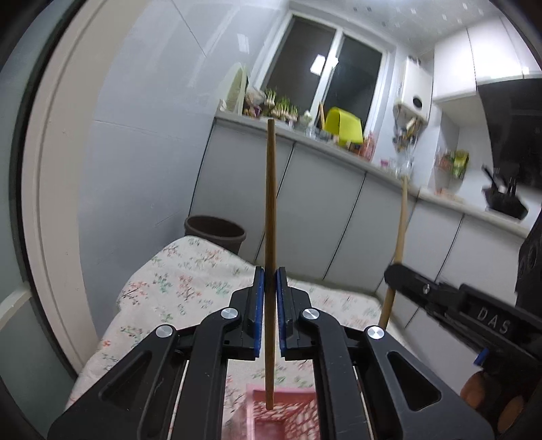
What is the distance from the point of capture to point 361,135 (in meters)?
1.214

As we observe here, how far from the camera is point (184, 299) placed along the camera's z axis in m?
0.339

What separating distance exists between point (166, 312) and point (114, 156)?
32.4 cm

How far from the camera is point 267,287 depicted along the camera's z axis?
0.113 m

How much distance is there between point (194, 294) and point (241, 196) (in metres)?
0.680

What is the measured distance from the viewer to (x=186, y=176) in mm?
819

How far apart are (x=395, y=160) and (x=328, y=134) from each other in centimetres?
60.3

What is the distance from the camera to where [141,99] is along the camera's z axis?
1.087 ft

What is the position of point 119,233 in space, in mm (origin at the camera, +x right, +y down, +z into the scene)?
(-382, 29, 425)

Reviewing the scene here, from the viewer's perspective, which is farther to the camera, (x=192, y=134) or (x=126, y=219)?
(x=192, y=134)

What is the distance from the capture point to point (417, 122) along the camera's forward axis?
129.1 cm

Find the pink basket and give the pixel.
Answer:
[285,419]

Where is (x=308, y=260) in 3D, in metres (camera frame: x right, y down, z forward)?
(0.200, 0.208, 1.094)

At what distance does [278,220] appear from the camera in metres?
1.029

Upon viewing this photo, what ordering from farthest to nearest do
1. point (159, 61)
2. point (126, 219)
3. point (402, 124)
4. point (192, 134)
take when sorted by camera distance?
point (402, 124) → point (192, 134) → point (126, 219) → point (159, 61)

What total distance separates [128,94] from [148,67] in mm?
78

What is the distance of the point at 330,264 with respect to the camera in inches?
43.53

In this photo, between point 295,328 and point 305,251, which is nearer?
point 295,328
